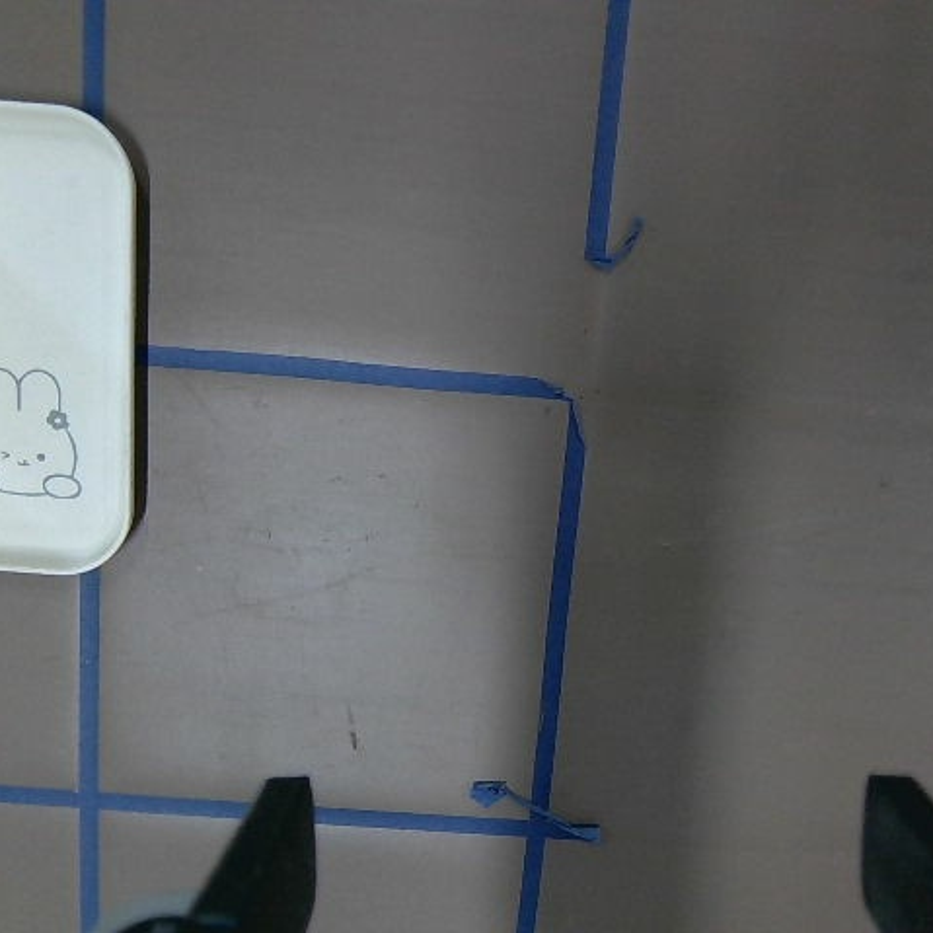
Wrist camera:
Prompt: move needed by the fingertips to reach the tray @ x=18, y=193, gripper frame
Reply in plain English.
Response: 25.4 cm left, 15.6 cm up and 28.2 cm forward in the hand's frame.

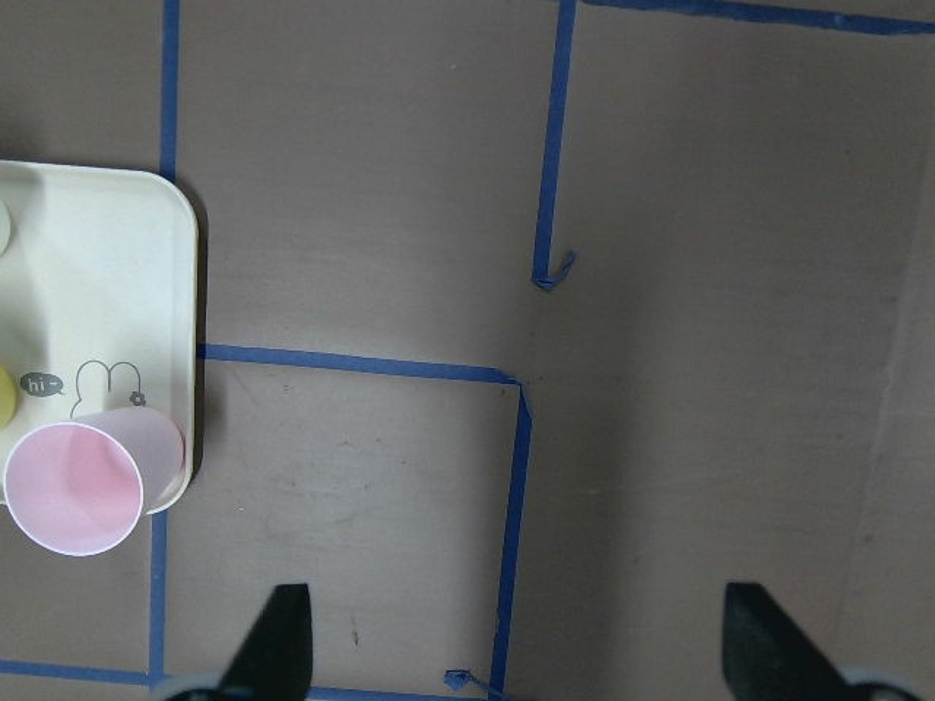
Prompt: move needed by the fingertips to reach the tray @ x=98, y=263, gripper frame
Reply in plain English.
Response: 25.3 cm left, 8.3 cm up and 28.3 cm forward in the hand's frame.

